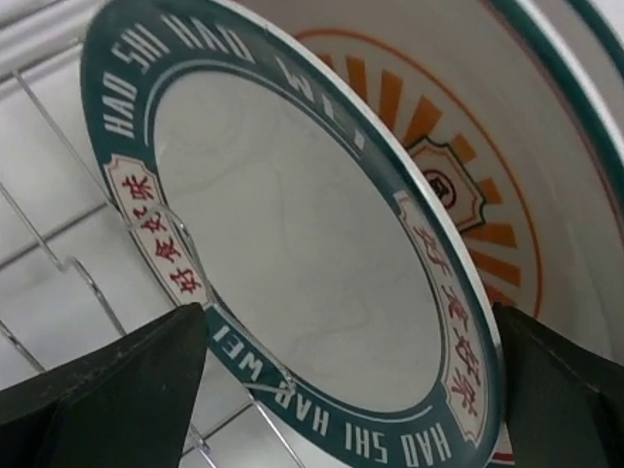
The orange sunburst plate at <485, 187> and the teal-rimmed plate at <294, 231>: which one is nearer to the camera? orange sunburst plate
depth of the surface at <273, 302>
I need it in cm. Leave out the unit. 21.8
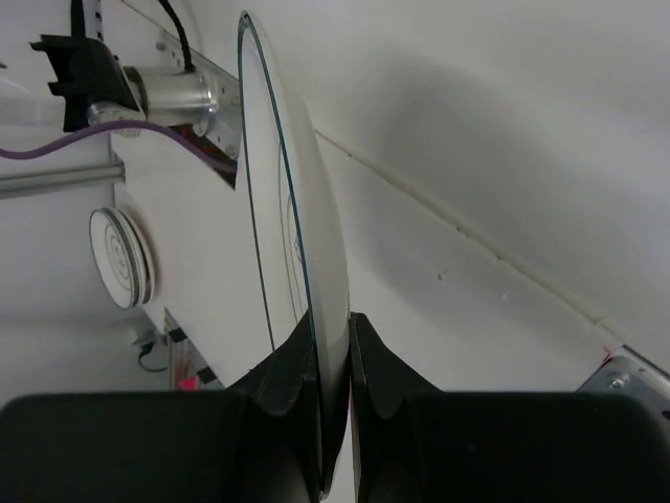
The surface at <148, 135> and the surface at <385, 51>: which one is nearer to the camera? surface at <385, 51>
depth of the surface at <36, 376>
I need it in cm. Leave out the unit. 107.2
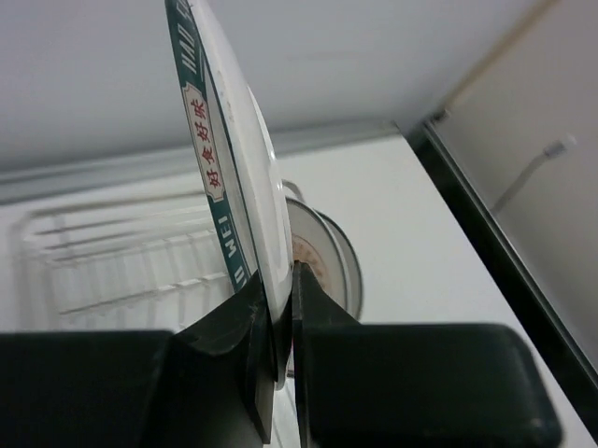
The surface at <62, 217> and the surface at <494, 233>: which one is nearer to the camera? surface at <62, 217>
depth of the surface at <444, 271>
I need it in cm. Leave out the unit. 66.0
